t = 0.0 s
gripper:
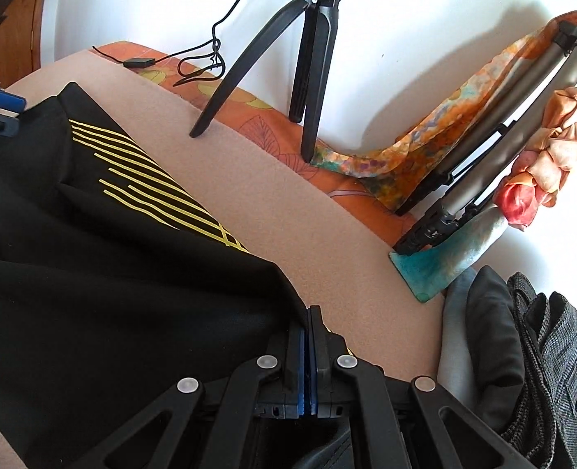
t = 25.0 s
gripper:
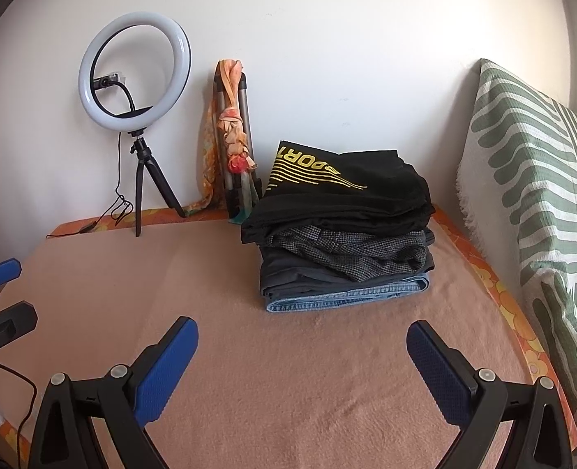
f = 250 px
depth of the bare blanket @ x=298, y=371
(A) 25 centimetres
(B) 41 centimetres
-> A
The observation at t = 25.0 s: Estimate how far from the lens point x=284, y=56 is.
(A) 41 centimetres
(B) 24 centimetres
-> A
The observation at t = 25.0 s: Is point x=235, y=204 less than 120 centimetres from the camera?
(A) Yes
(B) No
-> A
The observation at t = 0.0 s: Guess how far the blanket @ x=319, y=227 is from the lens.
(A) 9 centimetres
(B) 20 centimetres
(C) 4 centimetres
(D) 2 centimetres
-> B
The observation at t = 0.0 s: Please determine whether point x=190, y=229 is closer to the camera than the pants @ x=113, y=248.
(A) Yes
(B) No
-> B
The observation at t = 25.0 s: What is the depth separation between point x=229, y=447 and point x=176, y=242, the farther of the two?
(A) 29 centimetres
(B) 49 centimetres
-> A
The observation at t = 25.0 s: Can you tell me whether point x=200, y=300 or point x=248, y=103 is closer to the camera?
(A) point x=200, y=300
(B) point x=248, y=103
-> A
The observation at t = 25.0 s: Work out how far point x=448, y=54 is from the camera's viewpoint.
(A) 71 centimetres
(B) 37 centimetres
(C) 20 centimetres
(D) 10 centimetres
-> B
